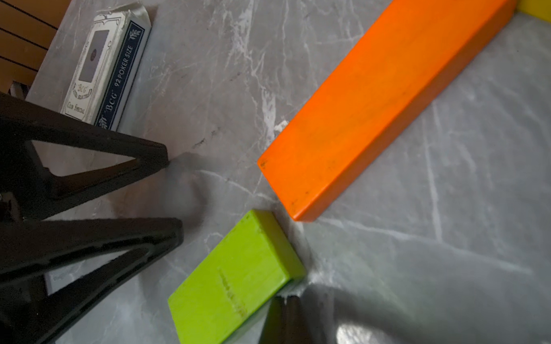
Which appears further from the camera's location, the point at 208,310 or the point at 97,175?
the point at 97,175

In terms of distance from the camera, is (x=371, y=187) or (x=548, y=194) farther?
(x=371, y=187)

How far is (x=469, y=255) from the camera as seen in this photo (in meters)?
0.076

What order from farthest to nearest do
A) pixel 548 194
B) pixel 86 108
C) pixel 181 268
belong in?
pixel 86 108
pixel 181 268
pixel 548 194

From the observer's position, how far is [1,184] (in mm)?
134

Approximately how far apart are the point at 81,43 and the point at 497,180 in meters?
0.381

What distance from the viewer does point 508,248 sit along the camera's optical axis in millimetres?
71

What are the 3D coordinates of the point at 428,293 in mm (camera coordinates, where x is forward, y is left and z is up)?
(80, -45, -33)

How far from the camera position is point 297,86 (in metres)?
0.121

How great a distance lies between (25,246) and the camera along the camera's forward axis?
0.289 feet

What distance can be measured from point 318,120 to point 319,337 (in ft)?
0.232

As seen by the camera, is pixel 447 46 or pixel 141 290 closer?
pixel 447 46

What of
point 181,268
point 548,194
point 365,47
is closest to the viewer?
point 548,194

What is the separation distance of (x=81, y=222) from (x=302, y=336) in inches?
3.36

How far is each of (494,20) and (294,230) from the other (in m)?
0.090

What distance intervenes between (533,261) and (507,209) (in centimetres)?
1.3

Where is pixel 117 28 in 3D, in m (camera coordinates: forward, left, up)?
(0.199, 0.116, 0.099)

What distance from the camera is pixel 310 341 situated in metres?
0.075

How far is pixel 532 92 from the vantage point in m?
0.073

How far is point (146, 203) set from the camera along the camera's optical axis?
17.0 centimetres

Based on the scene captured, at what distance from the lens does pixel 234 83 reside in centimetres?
14.5

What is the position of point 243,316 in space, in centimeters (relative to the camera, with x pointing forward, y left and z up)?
(9.9, 1.1, -4.8)

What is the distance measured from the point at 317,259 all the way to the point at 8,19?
1.860ft
